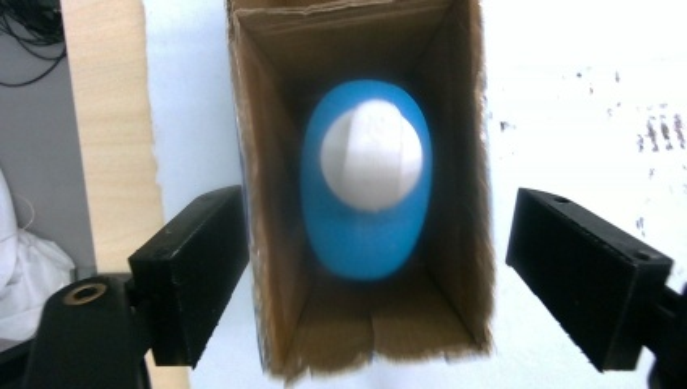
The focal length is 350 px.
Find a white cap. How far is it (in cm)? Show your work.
Pixel: (365, 180)
Edge pixels: (339, 117), (403, 197)
Size in the image = √((403 - 339)² + (197 - 117)²) = 102 px
Physical size ≈ 3.2 cm
Distance = focal length × physical size / size in the image = 350 × 3.2 / 102 = 11.0 cm
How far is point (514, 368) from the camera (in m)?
0.306
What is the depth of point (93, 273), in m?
1.013
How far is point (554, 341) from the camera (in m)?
0.305
